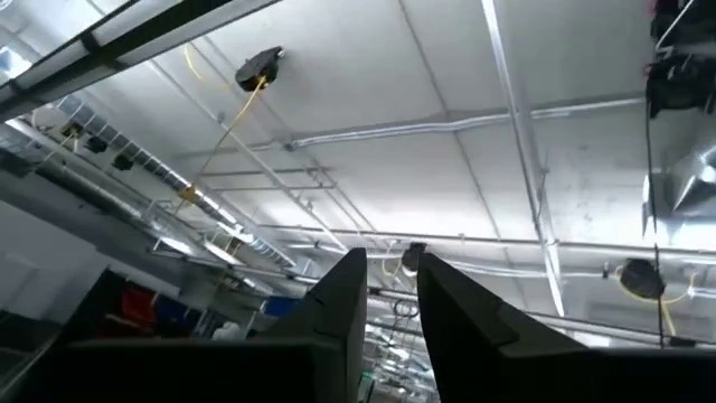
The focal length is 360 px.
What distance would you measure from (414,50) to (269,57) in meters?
0.53

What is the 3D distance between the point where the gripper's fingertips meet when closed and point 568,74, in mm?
1217

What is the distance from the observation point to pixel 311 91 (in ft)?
4.82

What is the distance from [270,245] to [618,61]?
97.42 inches

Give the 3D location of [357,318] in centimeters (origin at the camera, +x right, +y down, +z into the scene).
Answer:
(0.0, 2.3, 7.3)

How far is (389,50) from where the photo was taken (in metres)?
1.20

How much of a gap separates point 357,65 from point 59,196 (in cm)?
279.4

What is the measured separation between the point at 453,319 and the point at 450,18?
3.763 ft

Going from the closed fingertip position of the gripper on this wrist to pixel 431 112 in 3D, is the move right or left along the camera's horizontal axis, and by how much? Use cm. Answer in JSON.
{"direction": "right", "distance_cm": 26.7}

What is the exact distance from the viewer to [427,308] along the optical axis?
3.63 inches

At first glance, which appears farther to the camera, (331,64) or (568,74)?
(331,64)

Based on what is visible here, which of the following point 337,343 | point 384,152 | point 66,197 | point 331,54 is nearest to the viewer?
point 337,343

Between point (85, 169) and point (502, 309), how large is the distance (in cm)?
325.3

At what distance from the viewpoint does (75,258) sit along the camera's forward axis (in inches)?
98.27

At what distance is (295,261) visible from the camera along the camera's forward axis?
3.03m

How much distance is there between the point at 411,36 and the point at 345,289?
1204mm

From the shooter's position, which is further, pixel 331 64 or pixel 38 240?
pixel 38 240

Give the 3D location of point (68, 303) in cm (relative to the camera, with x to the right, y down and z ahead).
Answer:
(-192.1, 67.0, 237.6)

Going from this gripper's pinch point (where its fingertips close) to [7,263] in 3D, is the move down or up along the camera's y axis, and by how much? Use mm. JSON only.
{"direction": "down", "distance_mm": 361}

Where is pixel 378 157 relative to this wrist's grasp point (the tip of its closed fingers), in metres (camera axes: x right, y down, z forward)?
(0.086, -0.231, 1.579)

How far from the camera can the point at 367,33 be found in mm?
1170

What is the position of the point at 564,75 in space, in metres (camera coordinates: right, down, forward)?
(0.623, -0.385, 1.083)

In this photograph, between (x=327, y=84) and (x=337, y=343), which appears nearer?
(x=337, y=343)

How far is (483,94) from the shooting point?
4.052 ft

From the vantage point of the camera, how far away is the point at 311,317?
65mm

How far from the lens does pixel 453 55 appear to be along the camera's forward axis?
1.14 m

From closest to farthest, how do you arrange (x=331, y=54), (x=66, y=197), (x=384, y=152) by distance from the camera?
(x=331, y=54), (x=384, y=152), (x=66, y=197)
